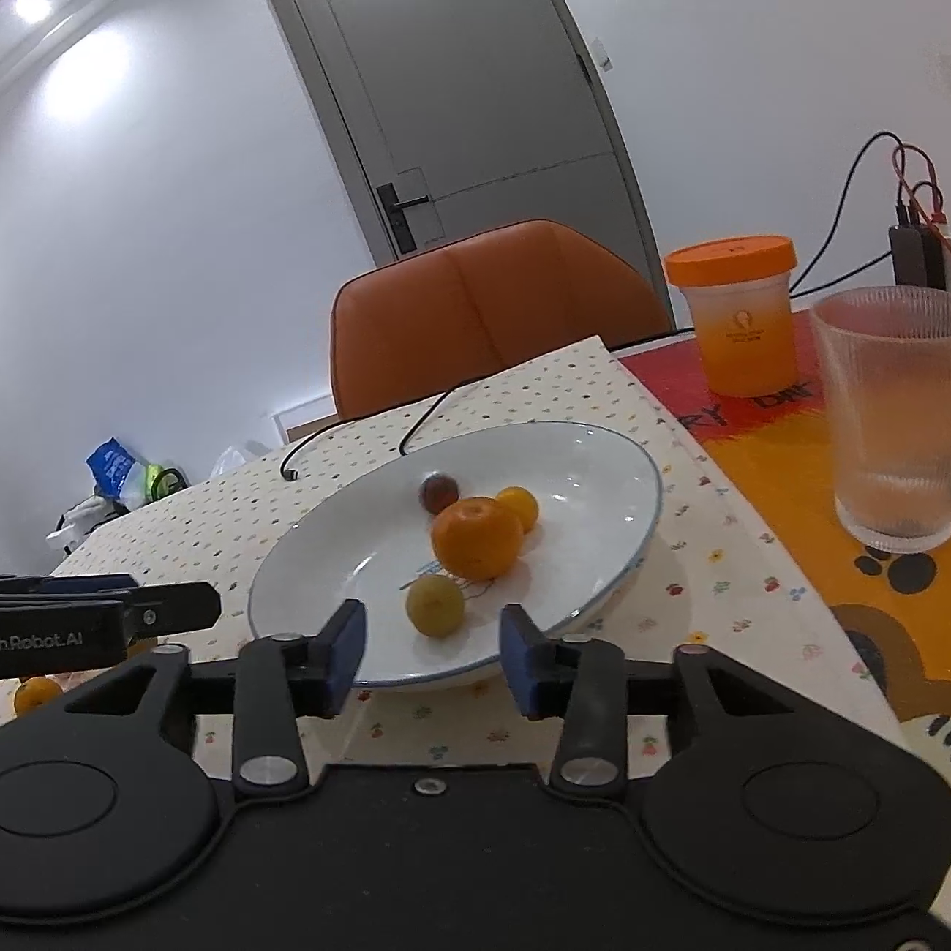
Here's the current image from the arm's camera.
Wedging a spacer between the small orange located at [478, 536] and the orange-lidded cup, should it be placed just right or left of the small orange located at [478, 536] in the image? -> Right
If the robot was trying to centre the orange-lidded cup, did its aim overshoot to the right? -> No
